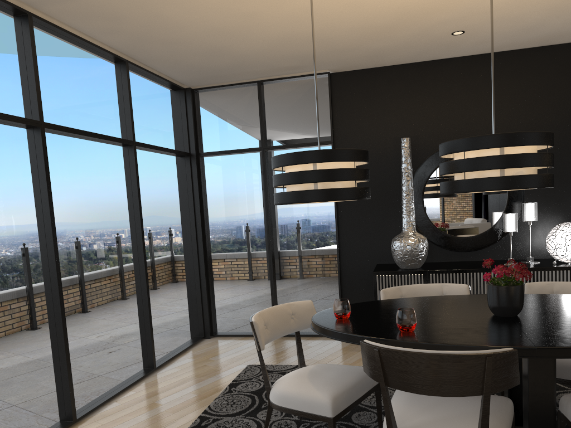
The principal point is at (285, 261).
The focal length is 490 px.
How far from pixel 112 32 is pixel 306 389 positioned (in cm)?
286

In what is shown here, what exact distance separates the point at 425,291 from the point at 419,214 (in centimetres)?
166

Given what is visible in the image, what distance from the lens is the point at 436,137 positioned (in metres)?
4.83

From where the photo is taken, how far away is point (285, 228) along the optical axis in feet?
17.3

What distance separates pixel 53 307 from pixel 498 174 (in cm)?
285

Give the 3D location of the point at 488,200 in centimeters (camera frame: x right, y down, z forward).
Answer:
(196, -58, 477)

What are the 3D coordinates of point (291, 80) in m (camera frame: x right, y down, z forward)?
(0.06, -1.87, 5.09)

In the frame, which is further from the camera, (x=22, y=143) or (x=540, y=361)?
(x=22, y=143)

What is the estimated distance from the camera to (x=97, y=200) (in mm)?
3809

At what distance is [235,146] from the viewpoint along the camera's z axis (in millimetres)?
5305

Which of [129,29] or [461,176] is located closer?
[461,176]

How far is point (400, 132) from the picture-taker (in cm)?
490

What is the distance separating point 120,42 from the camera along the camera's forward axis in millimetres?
3772

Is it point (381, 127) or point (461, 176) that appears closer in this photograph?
point (461, 176)

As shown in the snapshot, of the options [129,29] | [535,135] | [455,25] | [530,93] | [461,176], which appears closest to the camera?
[535,135]

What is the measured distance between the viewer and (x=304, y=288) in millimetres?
5316

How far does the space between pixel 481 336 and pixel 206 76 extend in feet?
12.4

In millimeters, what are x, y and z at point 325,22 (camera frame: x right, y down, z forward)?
(297, -1756, 3621)

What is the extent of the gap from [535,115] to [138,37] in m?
3.57

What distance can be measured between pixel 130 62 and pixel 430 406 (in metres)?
3.67

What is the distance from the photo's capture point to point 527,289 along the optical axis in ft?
10.8

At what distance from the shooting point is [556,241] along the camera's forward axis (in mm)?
4211

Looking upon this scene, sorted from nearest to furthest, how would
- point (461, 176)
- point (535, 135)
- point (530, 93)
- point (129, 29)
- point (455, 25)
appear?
point (535, 135) < point (461, 176) < point (129, 29) < point (455, 25) < point (530, 93)
